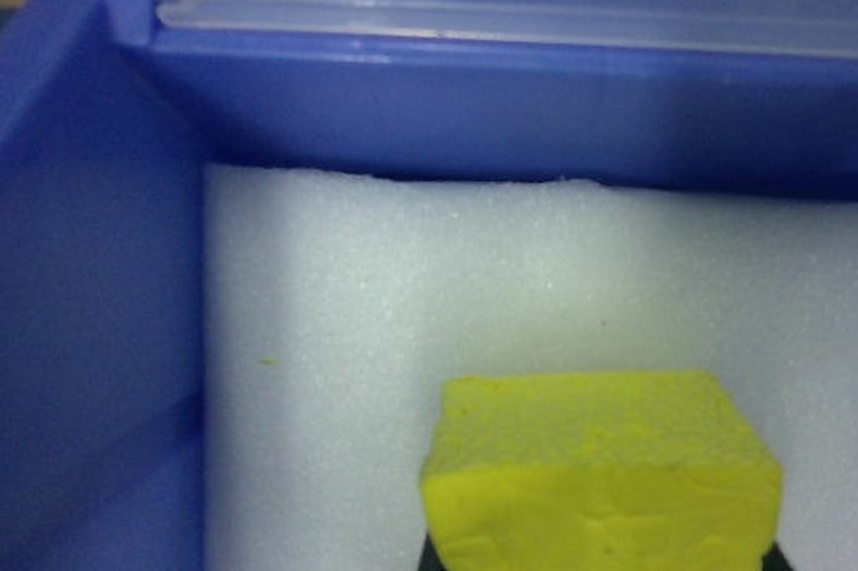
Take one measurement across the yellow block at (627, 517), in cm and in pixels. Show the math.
Actual size: about 5.7 cm
Endpoints: (425, 517), (778, 517)
Size in pixels = 778 - 425 = 353 px
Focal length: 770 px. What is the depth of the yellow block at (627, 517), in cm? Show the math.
Distance = focal length * actual size / size in pixels = 770 * 5.7 / 353 = 12.4 cm
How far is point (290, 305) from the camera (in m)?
0.177
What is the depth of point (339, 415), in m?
0.180
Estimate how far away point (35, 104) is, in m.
0.122
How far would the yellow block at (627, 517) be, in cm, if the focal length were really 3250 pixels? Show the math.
Distance = focal length * actual size / size in pixels = 3250 * 5.7 / 353 = 52.5 cm
